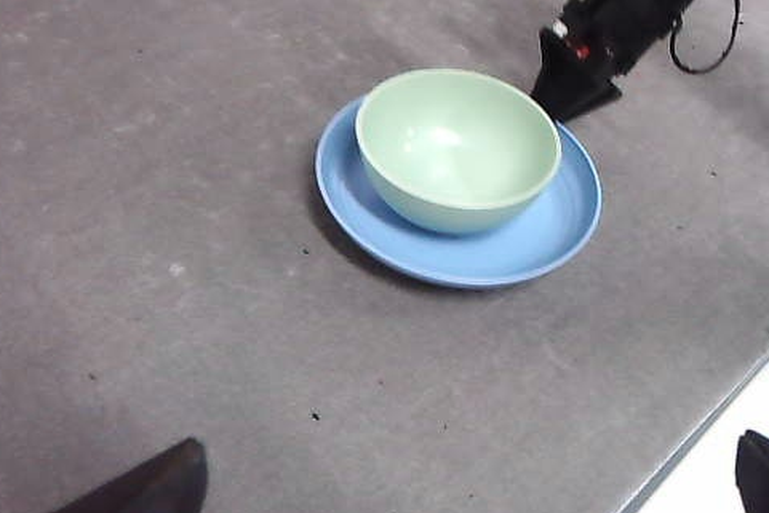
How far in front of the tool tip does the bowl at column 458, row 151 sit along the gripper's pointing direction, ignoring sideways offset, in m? Roughly 0.437 metres.
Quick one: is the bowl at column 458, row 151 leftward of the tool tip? Yes.
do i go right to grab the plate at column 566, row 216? Yes.
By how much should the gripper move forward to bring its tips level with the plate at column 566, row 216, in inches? Roughly 16.0 inches.
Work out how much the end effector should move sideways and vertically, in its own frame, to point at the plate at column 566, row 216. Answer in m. 0.066 metres to the right / 0.070 metres down.
